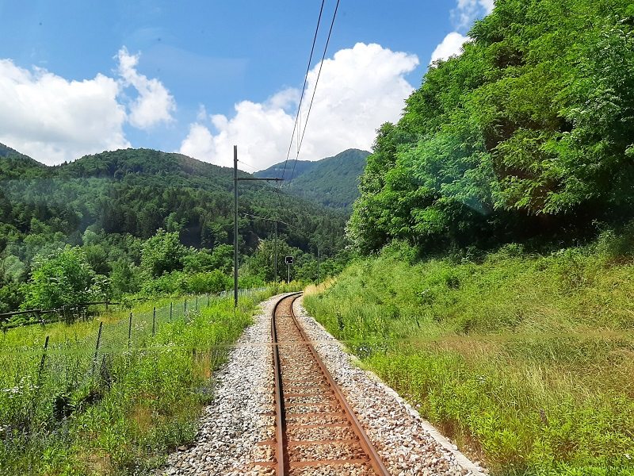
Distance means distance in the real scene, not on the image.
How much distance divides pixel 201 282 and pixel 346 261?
20.4m

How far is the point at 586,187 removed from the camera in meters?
10.9

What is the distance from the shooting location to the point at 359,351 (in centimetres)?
1167

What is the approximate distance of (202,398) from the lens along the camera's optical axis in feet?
25.5

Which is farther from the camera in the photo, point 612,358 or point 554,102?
point 554,102

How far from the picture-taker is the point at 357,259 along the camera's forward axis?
3450cm

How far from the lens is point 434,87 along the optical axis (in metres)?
23.0

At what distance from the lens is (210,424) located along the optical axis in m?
6.57

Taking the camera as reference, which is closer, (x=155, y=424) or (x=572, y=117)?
(x=155, y=424)

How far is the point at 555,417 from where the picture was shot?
200 inches

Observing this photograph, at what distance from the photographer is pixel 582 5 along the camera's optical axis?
43.2 ft

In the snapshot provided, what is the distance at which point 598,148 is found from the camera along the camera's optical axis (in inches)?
391

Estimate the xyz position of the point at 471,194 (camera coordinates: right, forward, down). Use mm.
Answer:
(5906, 15383, -1646)

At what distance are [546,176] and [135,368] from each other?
1231cm

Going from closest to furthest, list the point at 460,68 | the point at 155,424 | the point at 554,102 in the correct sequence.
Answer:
1. the point at 155,424
2. the point at 554,102
3. the point at 460,68

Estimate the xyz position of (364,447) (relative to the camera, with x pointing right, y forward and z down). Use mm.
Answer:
(653, 5496, 2844)

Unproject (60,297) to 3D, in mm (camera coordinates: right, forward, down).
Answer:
(-14562, 22922, 3353)

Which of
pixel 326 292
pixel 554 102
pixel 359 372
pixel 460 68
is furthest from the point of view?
pixel 326 292

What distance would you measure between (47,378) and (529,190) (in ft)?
43.8

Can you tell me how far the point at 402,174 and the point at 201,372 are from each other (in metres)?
16.2

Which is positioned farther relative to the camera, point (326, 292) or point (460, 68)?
point (326, 292)

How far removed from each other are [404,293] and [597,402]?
34.5ft

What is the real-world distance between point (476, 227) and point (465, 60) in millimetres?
8128
